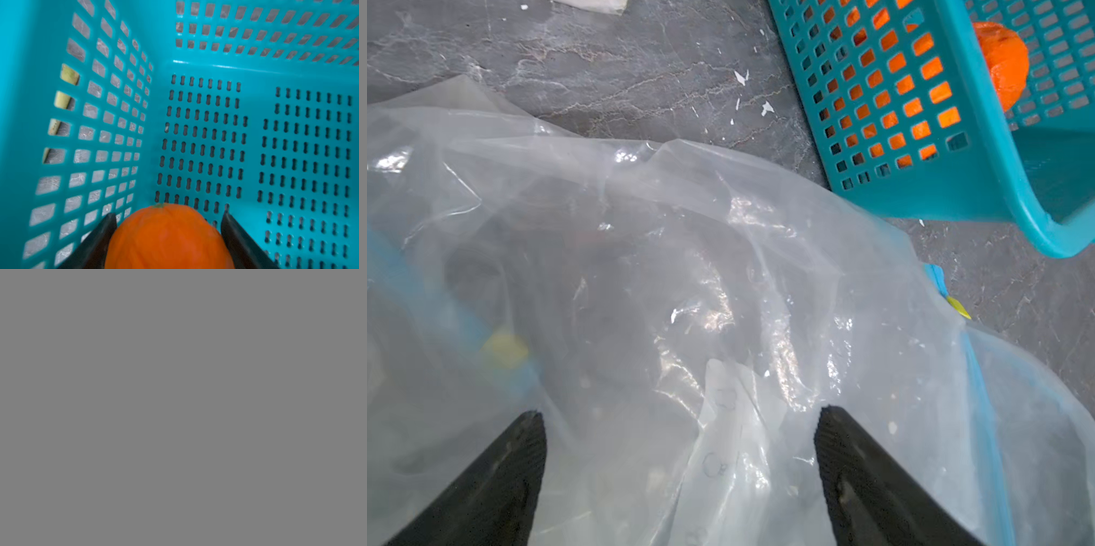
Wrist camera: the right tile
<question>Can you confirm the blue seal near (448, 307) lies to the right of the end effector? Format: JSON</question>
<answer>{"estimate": false}</answer>
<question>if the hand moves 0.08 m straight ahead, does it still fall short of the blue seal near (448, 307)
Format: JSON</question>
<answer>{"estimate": false}</answer>
